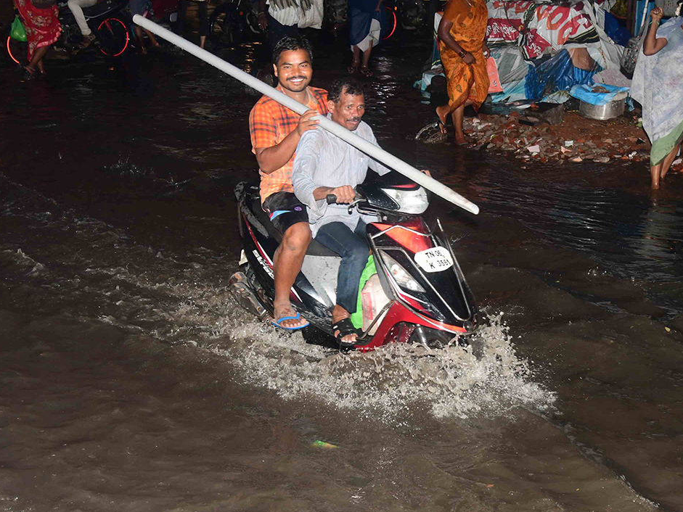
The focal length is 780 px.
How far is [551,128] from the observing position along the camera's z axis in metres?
8.72

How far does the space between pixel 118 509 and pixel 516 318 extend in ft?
8.60

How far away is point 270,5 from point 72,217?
608 cm

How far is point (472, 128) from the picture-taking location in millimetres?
9021

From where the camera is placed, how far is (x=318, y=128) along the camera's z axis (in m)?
3.96

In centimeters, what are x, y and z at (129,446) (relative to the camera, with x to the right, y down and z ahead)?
(-97, 87, 354)

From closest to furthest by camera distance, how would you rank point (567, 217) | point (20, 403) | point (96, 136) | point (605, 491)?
1. point (605, 491)
2. point (20, 403)
3. point (567, 217)
4. point (96, 136)

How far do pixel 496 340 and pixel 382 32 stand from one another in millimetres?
11771

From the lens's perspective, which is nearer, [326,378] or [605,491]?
[605,491]

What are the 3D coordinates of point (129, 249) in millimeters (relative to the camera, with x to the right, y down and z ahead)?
(-1618, -52, 5931)

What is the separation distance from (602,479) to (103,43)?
12.7 metres

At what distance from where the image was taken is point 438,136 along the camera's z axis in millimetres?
8708

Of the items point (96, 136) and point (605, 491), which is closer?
point (605, 491)

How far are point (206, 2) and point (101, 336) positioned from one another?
409 inches

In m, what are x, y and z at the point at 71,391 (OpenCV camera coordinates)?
(-1.40, 0.70, 4.02)

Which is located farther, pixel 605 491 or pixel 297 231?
pixel 297 231

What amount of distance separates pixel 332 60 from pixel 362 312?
10.2m

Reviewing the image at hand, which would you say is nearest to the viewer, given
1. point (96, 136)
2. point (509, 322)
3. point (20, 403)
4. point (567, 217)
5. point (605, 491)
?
point (605, 491)

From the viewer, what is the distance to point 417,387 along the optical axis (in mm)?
3973

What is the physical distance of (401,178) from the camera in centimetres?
381

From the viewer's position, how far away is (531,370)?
412 centimetres

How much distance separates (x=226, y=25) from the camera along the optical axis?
49.4ft

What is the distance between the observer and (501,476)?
326 centimetres
